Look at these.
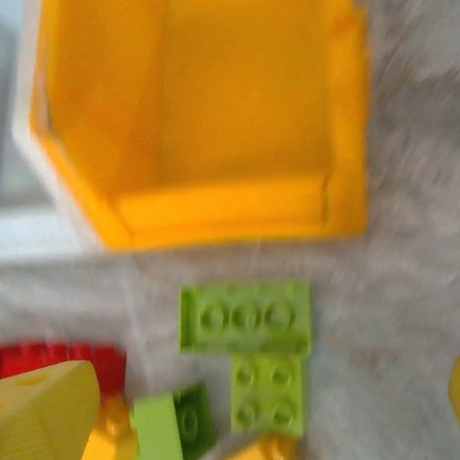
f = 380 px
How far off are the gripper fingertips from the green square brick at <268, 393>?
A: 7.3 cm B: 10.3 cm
A
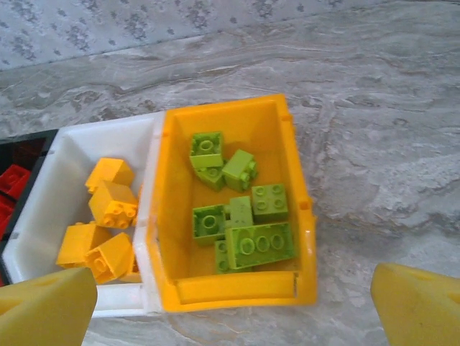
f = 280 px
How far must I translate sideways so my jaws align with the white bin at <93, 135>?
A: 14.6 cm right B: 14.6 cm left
B
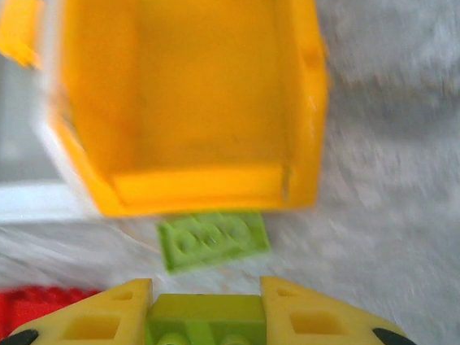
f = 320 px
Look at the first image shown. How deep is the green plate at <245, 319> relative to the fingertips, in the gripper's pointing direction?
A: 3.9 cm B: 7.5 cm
B
